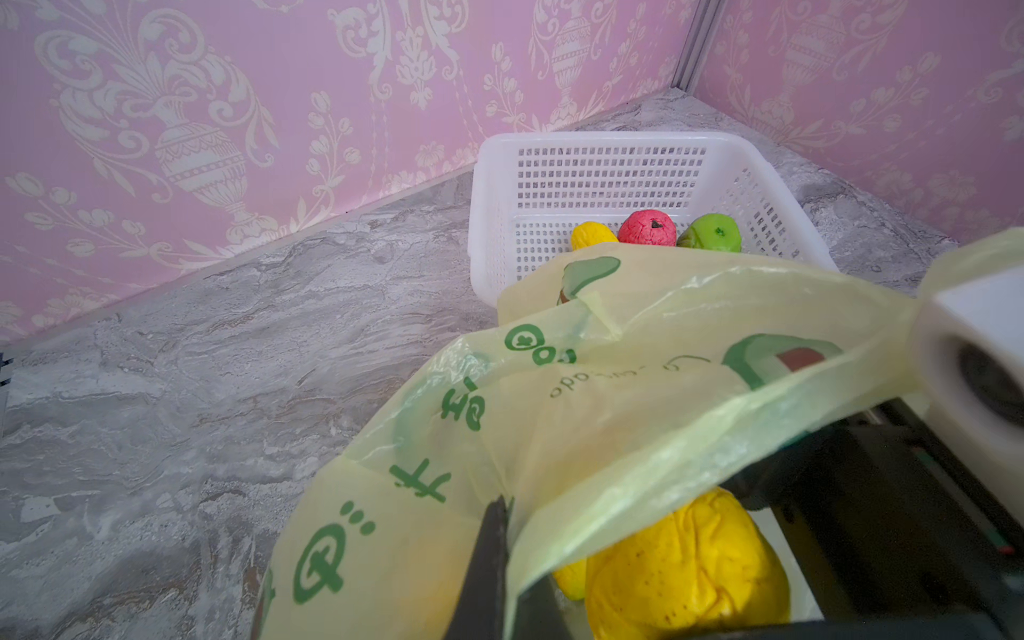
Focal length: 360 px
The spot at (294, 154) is 3.5 inches above the table.
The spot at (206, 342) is 0.0 inches above the table.
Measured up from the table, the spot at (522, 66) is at 4.3 inches.
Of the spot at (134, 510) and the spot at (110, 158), the spot at (134, 510) is lower.
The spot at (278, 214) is 0.8 inches above the table.
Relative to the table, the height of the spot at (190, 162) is 4.5 inches.
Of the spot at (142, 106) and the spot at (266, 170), the spot at (266, 170) is lower.
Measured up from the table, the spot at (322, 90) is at 5.8 inches.
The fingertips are 10.0 inches off the table.
